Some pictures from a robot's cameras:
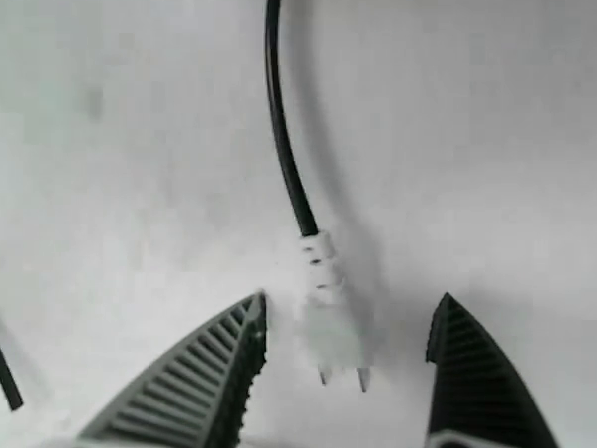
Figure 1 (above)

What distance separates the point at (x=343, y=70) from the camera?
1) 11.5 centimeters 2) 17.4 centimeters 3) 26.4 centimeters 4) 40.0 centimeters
1) 11.5 centimeters
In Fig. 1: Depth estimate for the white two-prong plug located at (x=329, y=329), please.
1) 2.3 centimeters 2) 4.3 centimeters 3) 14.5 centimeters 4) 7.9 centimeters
3) 14.5 centimeters
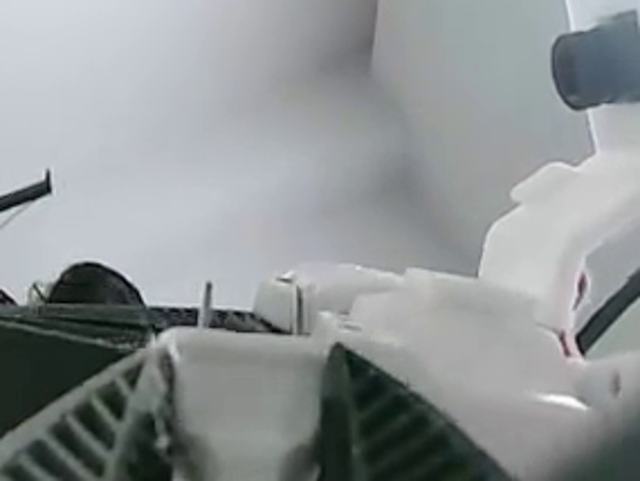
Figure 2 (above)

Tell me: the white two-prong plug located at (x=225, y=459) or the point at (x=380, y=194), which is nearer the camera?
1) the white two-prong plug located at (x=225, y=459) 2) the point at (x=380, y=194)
1) the white two-prong plug located at (x=225, y=459)
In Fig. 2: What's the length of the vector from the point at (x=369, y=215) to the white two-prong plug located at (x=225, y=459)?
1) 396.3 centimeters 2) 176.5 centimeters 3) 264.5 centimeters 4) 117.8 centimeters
3) 264.5 centimeters
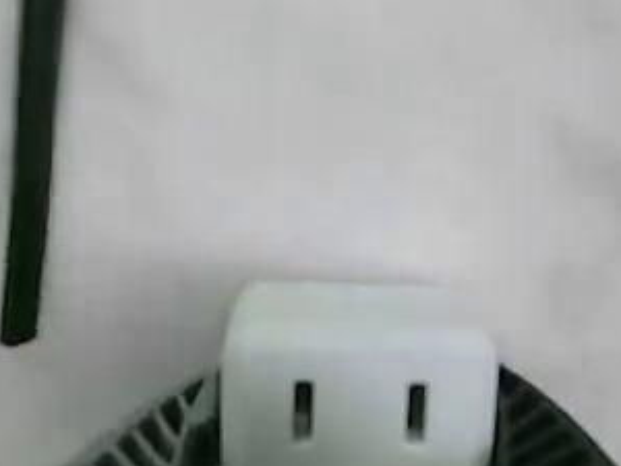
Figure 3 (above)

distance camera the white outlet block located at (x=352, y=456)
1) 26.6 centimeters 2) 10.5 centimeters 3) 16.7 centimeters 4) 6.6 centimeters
2) 10.5 centimeters
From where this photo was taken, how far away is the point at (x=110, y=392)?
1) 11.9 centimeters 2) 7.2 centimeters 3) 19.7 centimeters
1) 11.9 centimeters
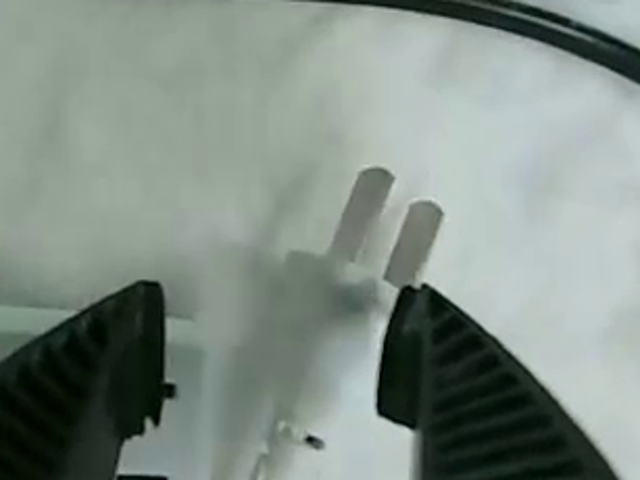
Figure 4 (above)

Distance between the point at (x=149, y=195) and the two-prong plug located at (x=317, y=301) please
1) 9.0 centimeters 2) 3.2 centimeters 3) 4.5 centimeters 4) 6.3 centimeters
2) 3.2 centimeters
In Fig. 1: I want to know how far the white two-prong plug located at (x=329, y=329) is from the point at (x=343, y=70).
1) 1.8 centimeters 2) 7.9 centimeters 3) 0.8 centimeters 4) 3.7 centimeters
2) 7.9 centimeters
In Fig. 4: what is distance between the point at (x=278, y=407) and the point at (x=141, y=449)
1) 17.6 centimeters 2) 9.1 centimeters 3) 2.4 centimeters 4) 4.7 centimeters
3) 2.4 centimeters
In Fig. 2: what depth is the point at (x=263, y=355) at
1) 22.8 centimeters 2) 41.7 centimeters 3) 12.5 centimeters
3) 12.5 centimeters
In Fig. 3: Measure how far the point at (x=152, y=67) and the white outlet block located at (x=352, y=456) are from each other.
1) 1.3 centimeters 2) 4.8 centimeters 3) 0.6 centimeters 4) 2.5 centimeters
2) 4.8 centimeters
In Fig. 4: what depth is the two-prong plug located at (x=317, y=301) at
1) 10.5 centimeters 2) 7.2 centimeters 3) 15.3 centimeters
3) 15.3 centimeters
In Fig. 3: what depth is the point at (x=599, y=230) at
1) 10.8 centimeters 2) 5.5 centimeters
1) 10.8 centimeters
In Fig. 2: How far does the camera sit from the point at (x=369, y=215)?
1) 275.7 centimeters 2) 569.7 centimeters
1) 275.7 centimeters
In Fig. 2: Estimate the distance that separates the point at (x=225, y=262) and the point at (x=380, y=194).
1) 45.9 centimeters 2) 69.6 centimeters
1) 45.9 centimeters
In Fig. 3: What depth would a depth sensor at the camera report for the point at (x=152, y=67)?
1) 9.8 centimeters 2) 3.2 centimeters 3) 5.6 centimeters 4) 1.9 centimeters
1) 9.8 centimeters
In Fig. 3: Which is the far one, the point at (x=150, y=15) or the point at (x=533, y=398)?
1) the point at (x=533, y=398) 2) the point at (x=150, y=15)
1) the point at (x=533, y=398)
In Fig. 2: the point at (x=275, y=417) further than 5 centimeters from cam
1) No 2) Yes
2) Yes
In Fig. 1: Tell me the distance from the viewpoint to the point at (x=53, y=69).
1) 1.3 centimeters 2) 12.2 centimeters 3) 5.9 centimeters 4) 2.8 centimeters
2) 12.2 centimeters
